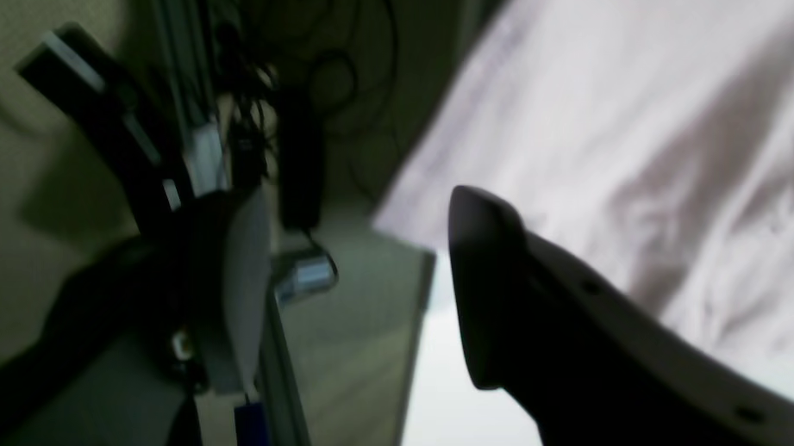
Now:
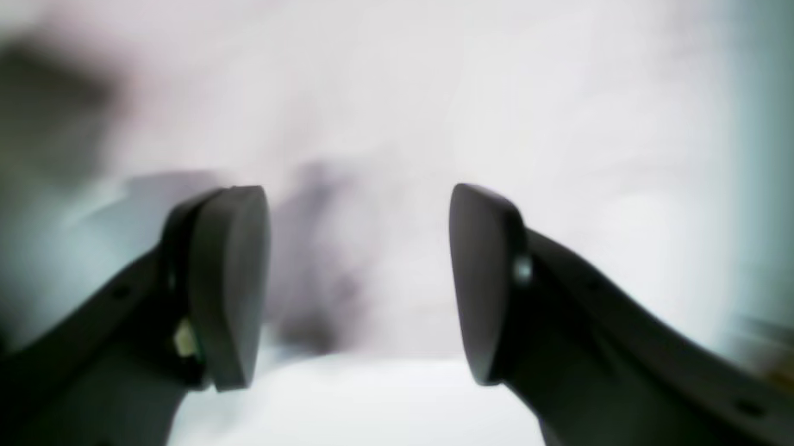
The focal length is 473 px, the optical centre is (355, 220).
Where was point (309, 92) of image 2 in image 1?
[684, 15]
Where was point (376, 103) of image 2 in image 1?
[726, 48]
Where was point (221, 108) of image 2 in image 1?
[615, 4]
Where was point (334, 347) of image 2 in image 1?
hidden
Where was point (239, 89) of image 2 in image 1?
out of view
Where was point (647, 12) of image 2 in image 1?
out of view
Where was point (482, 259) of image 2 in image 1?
on the gripper
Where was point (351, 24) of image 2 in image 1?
out of view
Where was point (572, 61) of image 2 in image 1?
out of view
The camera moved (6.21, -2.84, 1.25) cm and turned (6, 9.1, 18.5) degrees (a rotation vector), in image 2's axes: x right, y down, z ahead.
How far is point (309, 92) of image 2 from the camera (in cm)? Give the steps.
Match in image 1: (684, 15)
Lens distortion: small
With the camera's turn undone = (684, 15) rotated by (-6, -9.1, -18.5) degrees = (510, 14)
Parallax in x = 510 - 309 = 201 px
Pixels from centre = 510 - 355 = 155 px
Depth = (focal length × move right - pixels from centre × move ahead) / parallax = (473 × 6.21 - 155 × 1.25) / 201 = (2937.33 - 193.75) / 201 = 2743.58 / 201 = 13.6 cm
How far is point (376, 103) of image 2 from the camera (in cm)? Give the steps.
Match in image 1: (726, 48)
Lens distortion: small
With the camera's turn undone = (726, 48) rotated by (-6, -9.1, -18.5) degrees = (553, 32)
Parallax in x = 553 - 376 = 177 px
Pixels from centre = 553 - 355 = 198 px
Depth = (focal length × move right - pixels from centre × move ahead) / parallax = (473 × 6.21 - 198 × 1.25) / 177 = (2937.33 - 247.5) / 177 = 2689.83 / 177 = 15.2 cm
